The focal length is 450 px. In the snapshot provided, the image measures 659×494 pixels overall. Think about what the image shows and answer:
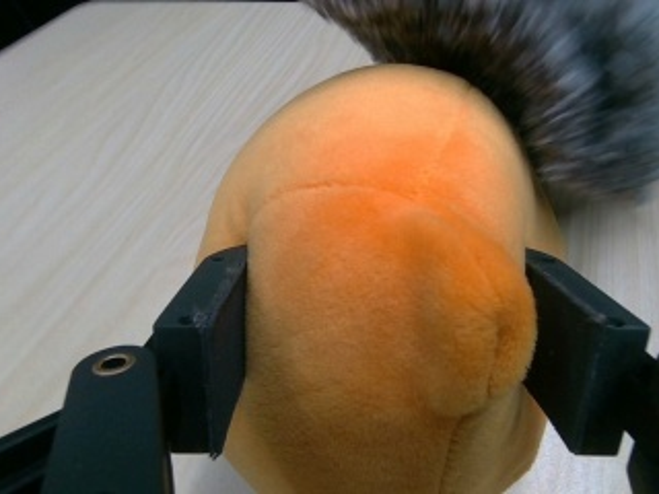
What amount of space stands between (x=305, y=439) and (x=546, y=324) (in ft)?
0.162

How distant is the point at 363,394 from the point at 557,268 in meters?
0.046

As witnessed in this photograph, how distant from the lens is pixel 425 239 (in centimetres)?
7.2

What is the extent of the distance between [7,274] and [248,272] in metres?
0.225

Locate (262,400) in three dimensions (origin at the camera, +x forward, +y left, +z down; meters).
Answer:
(0.083, 0.012, 0.029)

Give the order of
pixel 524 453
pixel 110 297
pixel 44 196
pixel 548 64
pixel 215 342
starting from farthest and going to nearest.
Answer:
pixel 44 196
pixel 110 297
pixel 548 64
pixel 524 453
pixel 215 342

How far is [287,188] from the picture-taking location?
0.276ft

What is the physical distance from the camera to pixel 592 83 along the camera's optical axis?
0.116m

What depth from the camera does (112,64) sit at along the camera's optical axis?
0.405 m

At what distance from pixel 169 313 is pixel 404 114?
2.24 inches

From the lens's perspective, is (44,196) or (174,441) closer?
(174,441)

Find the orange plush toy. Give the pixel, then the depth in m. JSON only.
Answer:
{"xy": [386, 299], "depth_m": 0.074}

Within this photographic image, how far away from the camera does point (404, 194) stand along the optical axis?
0.251ft

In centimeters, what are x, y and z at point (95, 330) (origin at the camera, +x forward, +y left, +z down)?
(21.2, 11.1, 4.0)

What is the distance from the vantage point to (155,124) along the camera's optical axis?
326 millimetres

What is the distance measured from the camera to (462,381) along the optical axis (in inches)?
2.78

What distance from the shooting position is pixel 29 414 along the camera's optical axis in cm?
18.8

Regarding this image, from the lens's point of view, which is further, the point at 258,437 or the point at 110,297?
the point at 110,297
